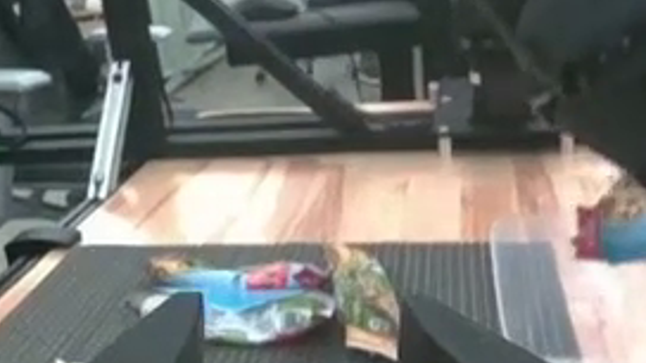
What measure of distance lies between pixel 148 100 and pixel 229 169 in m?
0.128

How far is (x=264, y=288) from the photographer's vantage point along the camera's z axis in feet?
1.597

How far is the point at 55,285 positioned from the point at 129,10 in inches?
13.45

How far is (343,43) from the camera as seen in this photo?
1249 millimetres

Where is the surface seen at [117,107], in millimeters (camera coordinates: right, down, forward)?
(-216, -77, 794)

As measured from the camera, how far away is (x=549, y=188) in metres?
0.657

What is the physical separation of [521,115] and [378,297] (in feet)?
1.146

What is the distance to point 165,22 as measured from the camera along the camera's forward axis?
2.860ft

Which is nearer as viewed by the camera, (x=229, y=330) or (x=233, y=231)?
(x=229, y=330)

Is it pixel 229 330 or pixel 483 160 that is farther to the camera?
pixel 483 160

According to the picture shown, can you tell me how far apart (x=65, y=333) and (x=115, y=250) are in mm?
127

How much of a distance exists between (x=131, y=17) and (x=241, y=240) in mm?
313

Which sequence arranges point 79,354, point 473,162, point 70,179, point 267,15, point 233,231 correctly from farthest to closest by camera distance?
point 267,15 > point 70,179 > point 473,162 > point 233,231 > point 79,354

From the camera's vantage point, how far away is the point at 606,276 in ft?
1.677

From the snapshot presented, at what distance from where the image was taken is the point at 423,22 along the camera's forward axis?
1.283 meters

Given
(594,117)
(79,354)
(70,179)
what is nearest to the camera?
(594,117)

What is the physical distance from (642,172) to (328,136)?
47.3 centimetres

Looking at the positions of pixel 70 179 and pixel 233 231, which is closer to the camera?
pixel 233 231

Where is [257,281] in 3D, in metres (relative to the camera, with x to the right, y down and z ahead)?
(-0.043, 0.063, 0.493)

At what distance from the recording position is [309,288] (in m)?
0.493

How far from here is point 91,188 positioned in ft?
2.460

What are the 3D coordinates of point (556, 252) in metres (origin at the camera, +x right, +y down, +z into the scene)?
(0.157, 0.049, 0.549)

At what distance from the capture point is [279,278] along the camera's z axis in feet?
1.613
